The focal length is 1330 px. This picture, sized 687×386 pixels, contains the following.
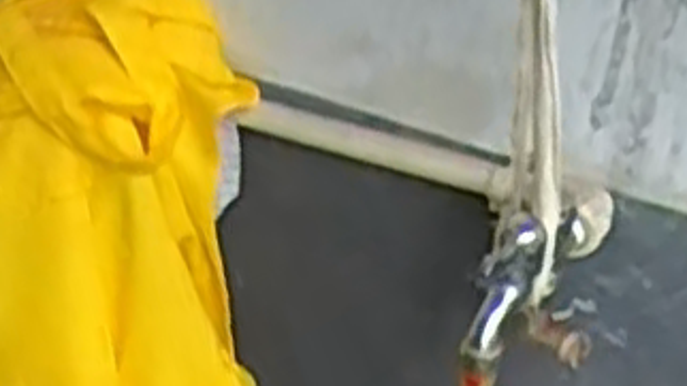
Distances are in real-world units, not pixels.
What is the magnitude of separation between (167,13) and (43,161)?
13.8cm

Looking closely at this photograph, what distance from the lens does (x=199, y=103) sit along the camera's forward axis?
0.903 meters

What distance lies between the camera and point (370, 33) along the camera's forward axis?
0.934m

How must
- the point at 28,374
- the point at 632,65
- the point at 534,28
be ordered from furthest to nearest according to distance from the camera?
the point at 28,374, the point at 632,65, the point at 534,28

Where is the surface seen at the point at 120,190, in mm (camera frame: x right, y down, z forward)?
(-151, -1, 897)

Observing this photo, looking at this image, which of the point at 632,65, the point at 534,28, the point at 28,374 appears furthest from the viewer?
the point at 28,374

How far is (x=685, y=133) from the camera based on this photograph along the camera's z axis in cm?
79.3

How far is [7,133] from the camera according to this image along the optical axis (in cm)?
87.9

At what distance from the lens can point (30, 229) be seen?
0.896 metres

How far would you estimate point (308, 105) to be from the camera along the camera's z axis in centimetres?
91.9

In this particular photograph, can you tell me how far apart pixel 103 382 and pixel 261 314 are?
147 mm

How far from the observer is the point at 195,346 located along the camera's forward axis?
0.917 meters

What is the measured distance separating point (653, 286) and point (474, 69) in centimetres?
17.8

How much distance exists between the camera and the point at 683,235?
0.822m

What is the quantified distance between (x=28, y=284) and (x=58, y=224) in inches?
1.81

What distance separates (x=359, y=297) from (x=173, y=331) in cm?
14.3

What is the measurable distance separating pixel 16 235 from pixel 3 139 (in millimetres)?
66

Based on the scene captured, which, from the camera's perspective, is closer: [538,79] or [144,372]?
[538,79]

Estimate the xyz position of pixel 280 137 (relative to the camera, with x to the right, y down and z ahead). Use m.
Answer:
(-0.044, -0.039, 0.932)

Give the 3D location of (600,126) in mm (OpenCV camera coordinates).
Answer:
(157, -40, 819)

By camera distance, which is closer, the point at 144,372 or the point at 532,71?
the point at 532,71

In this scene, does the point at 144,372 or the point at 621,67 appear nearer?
the point at 621,67

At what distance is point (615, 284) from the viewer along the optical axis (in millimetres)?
849
